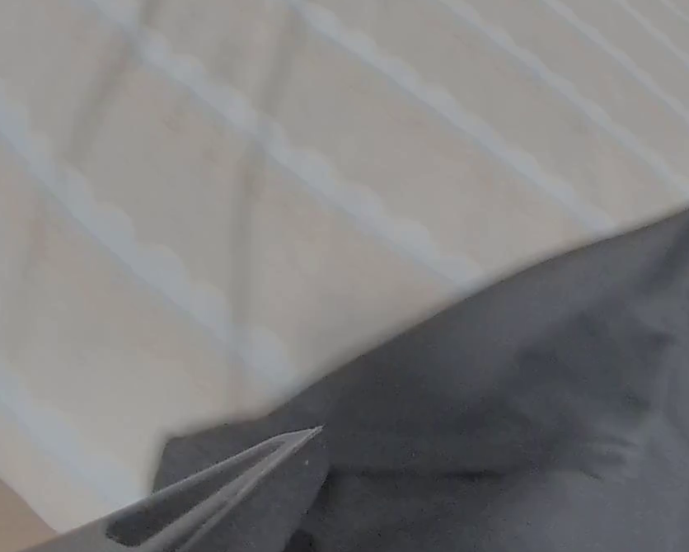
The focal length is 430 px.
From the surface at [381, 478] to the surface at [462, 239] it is 0.11 m.
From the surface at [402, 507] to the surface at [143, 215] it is 0.15 m.
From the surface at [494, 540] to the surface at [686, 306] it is 0.16 m.
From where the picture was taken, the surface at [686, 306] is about 0.19 m away.
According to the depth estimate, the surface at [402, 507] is 0.16 m from the camera.
